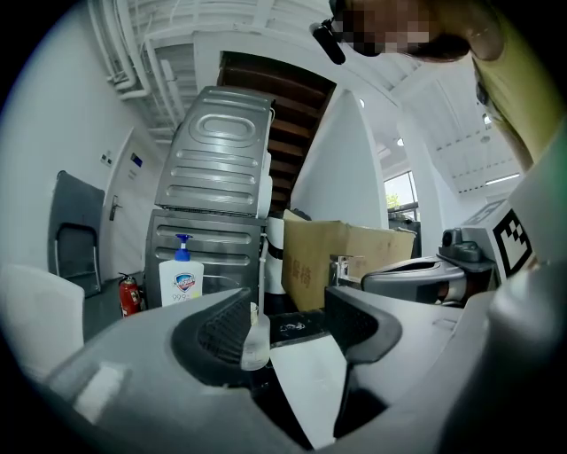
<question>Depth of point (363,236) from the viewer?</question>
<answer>41.8 cm.</answer>
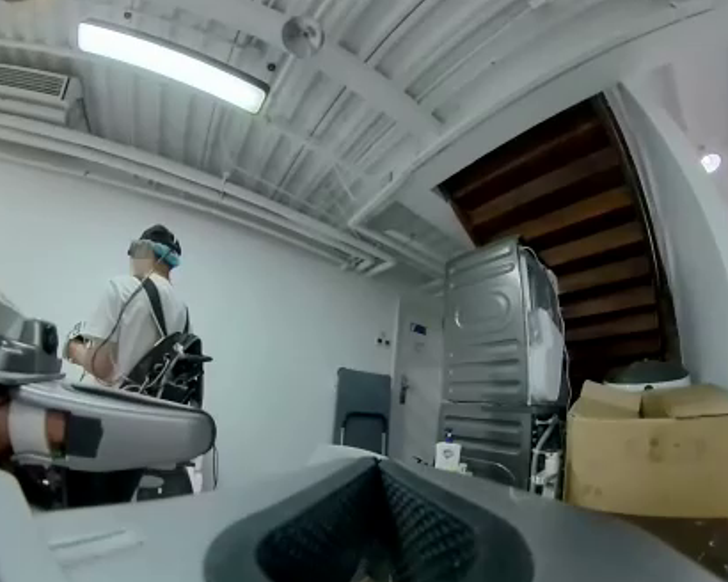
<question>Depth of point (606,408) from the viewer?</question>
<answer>76.3 cm.</answer>
